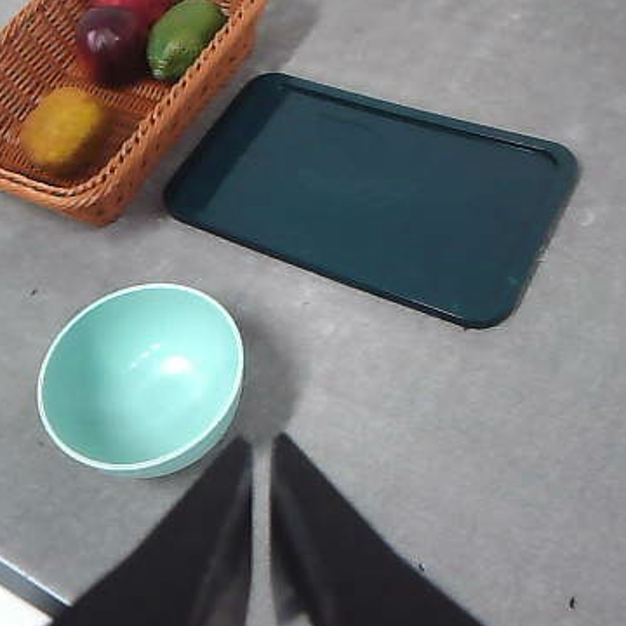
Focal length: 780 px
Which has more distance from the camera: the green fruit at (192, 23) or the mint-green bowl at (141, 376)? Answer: the green fruit
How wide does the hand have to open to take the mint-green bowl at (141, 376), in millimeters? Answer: ~117 mm
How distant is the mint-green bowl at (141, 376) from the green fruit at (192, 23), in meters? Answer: ~0.288 m
